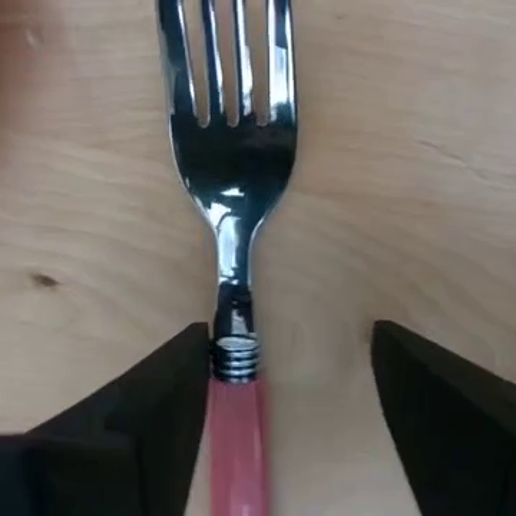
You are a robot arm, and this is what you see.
Given a maximum fingertip travel of 2.7 cm, is the fork near (234, 171) out of reach of the gripper?

yes

So in this frame, is the gripper off to the left or the right of the pink handle near (238, 445)?

right

Which direction in the image, down or up, should the fork near (234, 171) be moved toward the pink handle near (238, 445)?

down

